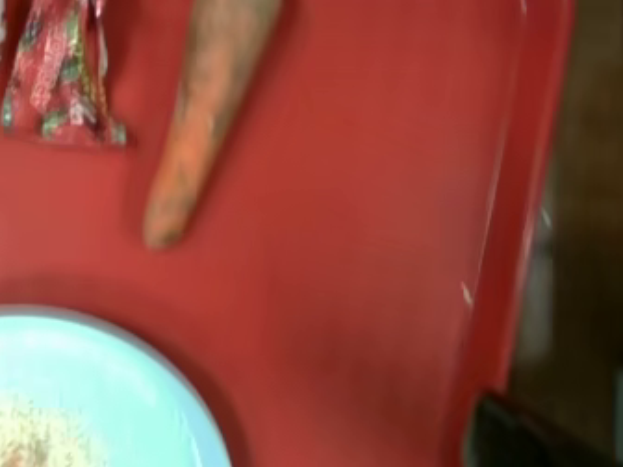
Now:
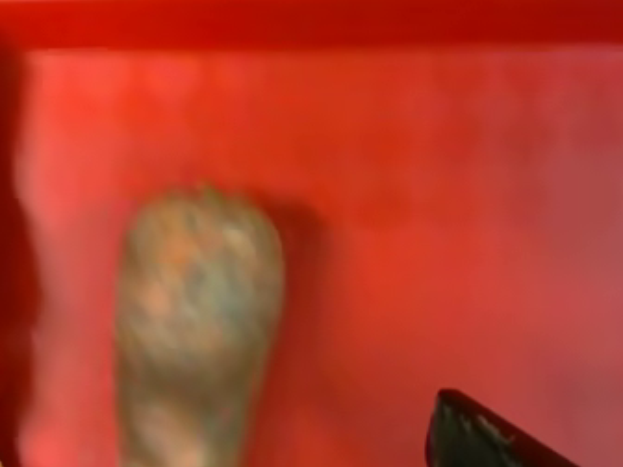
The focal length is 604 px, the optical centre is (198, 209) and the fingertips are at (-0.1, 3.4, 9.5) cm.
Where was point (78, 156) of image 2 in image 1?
out of view
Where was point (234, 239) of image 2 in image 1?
out of view
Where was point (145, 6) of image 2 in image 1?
out of view
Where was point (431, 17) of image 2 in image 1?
out of view
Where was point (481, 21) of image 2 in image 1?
out of view
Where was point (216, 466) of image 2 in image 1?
[232, 91]
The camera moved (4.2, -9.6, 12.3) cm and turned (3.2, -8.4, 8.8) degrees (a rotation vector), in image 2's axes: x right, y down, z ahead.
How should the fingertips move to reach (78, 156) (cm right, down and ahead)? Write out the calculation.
Same point in image 1: out of view, so can't triangulate
Depth ≈ 15.7 cm
Right of the camera = (x - centre x) · depth / focal length = (78 - 198) · 15.7 / 604 = -3.1 cm
Down from the camera = (y - centre y) · depth / focal length = (156 - 209) · 15.7 / 604 = -1.4 cm
Offset = (right, down, depth) - fingertips = (-3.1, -1.4, 15.7) - (-0.1, 3.4, 9.5) = (-3.0, -4.8, 6.2) cm
Between the fingers? no
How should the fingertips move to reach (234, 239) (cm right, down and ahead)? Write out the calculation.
Same point in image 1: out of view, so can't triangulate
Depth ≈ 12.3 cm
Right of the camera = (x - centre x) · depth / focal length = (234 - 198) · 12.3 / 604 = 0.7 cm
Down from the camera = (y - centre y) · depth / focal length = (239 - 209) · 12.3 / 604 = 0.6 cm
Offset = (right, down, depth) - fingertips = (0.7, 0.6, 12.3) - (-0.1, 3.4, 9.5) = (0.8, -2.8, 2.8) cm
Between the fingers? no
